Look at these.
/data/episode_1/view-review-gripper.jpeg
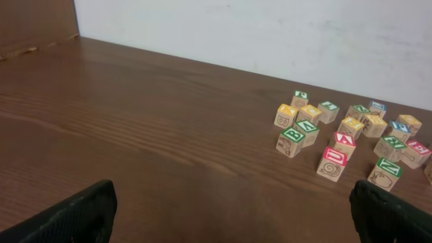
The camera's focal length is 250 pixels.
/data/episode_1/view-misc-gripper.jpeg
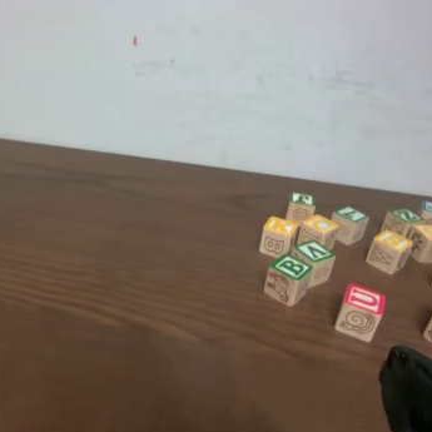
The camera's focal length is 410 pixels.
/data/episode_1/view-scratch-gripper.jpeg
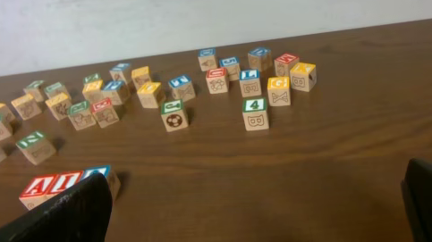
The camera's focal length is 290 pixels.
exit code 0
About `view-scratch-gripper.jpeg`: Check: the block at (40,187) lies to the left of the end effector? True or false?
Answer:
True
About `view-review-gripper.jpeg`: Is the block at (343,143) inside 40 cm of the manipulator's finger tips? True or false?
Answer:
True
